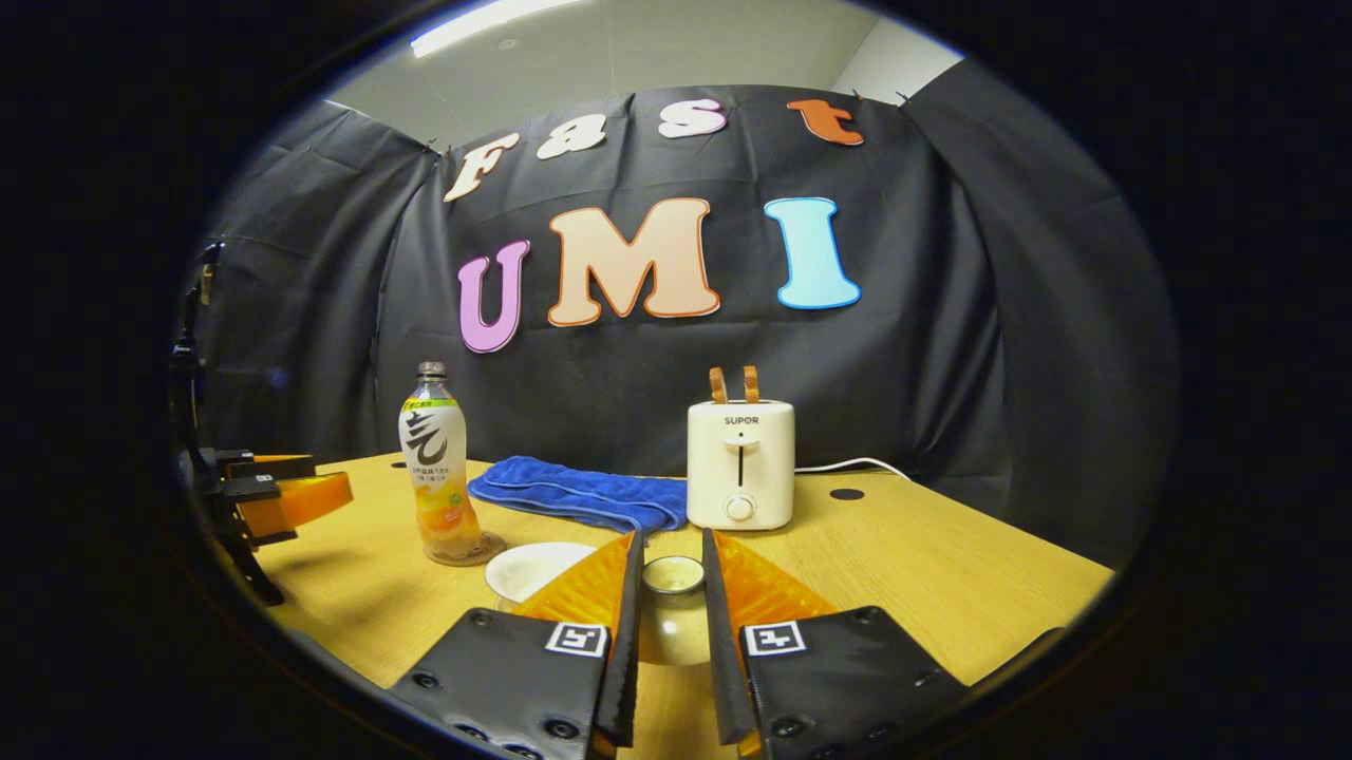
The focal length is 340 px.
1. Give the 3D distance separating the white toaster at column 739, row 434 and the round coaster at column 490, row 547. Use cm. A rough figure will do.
around 32 centimetres
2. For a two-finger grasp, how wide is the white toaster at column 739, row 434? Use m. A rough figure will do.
around 0.13 metres
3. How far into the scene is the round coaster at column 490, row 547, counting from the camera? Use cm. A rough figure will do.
around 30 centimetres
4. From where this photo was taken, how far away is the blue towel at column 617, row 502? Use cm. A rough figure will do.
around 43 centimetres
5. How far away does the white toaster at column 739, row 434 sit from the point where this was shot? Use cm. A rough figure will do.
around 38 centimetres
